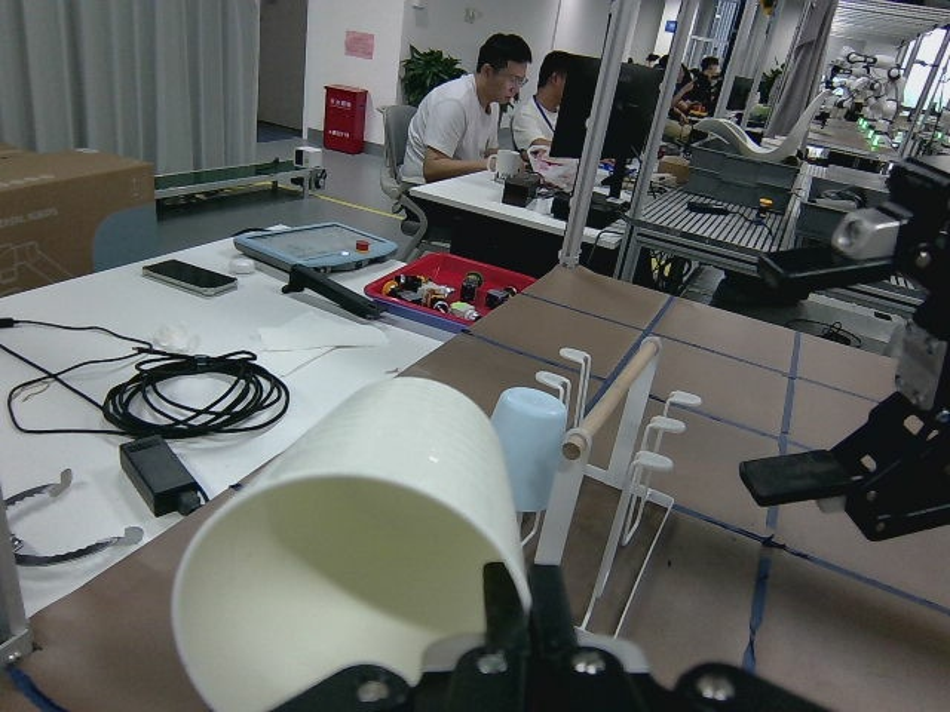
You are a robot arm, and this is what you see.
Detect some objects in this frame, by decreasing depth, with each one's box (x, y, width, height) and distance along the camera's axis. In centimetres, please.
red plastic tray: [364, 254, 172, 78], 144.2 cm
blue tablet device: [233, 222, 165, 49], 142.9 cm
smartphone: [142, 260, 96, 37], 125.9 cm
coiled black cable: [102, 350, 187, 89], 92.3 cm
black power adapter: [120, 436, 82, 80], 72.0 cm
light blue cup: [491, 387, 76, 125], 54.2 cm
white cup rack: [534, 337, 167, 299], 52.1 cm

